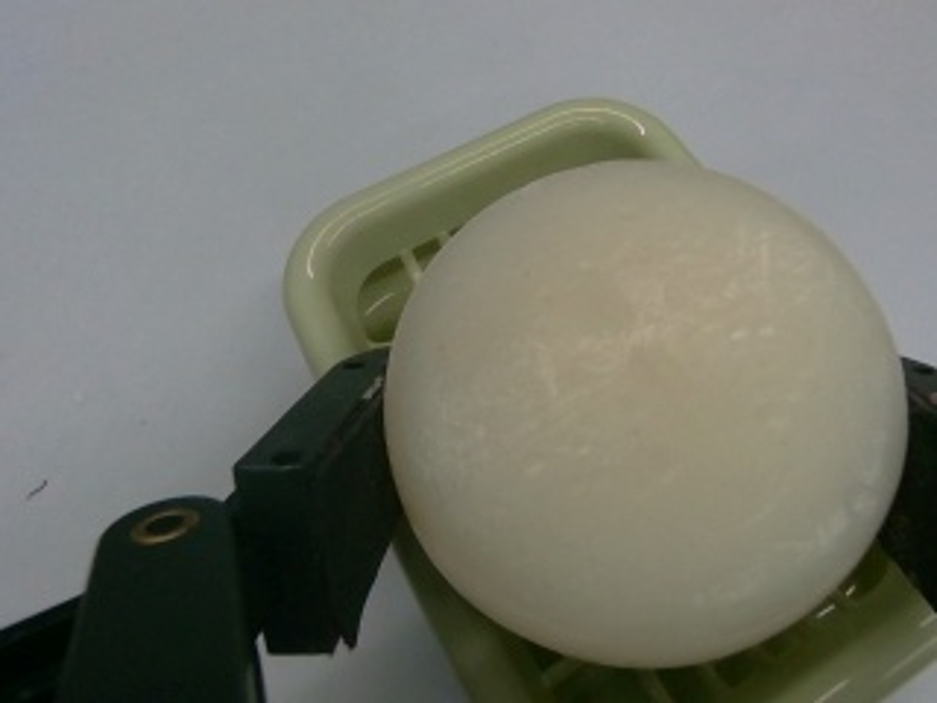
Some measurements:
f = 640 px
What is the distance between the camera and the round cream-white soap bar? Use a full sentence.
Answer:
The round cream-white soap bar appears at a camera distance of 0.070m.
What is the distance between the camera and the green tray? Use a full sentence.
Answer:
The green tray appears at a camera distance of 0.094m.
Does the round cream-white soap bar stretch wider than 0.04m? Return a boolean.
Answer:
true
